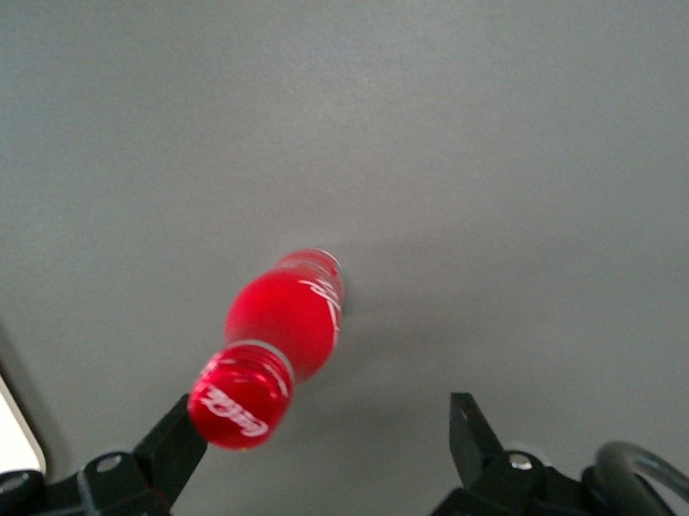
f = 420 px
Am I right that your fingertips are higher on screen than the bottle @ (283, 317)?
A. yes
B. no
B
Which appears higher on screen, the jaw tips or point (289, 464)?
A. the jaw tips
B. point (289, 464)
A
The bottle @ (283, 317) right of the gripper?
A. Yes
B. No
B
